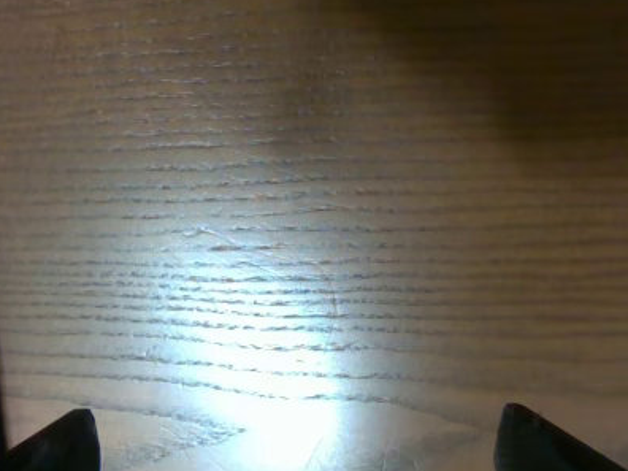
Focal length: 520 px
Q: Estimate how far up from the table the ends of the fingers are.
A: 79 millimetres
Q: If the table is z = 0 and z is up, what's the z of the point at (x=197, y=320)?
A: 0 millimetres
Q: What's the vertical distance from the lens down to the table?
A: 156 millimetres
